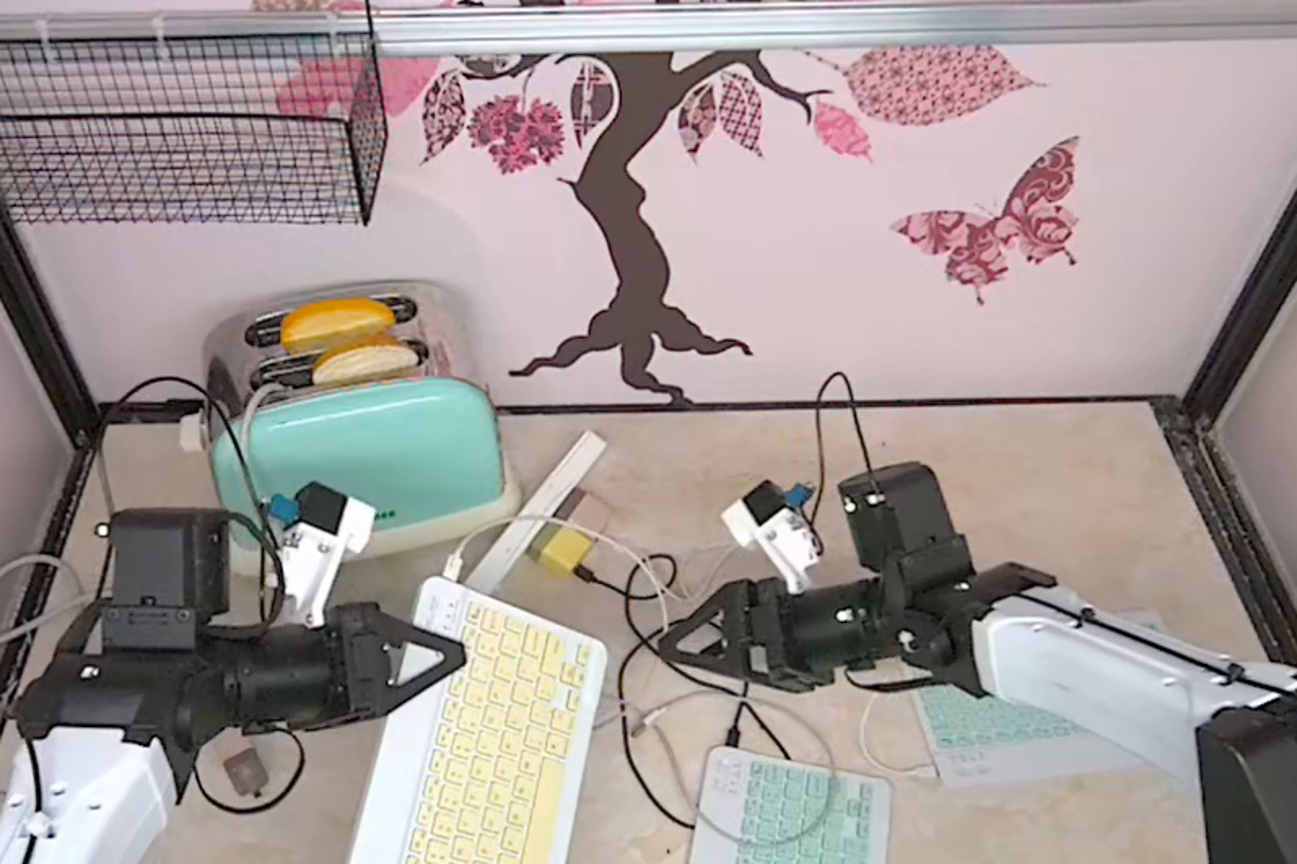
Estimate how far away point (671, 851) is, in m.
0.928
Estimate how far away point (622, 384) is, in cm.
125.7
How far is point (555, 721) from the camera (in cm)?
79.6
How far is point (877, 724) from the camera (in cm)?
99.1
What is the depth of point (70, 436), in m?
1.251
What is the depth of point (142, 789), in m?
0.537
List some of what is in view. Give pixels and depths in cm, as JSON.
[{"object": "yellow USB charger", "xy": [560, 547], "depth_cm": 108.9}]
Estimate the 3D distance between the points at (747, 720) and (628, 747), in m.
0.104
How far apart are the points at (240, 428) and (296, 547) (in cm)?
28.5
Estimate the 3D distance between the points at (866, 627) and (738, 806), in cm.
22.4
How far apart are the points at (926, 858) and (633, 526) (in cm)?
40.6
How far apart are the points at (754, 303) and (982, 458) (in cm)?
27.9
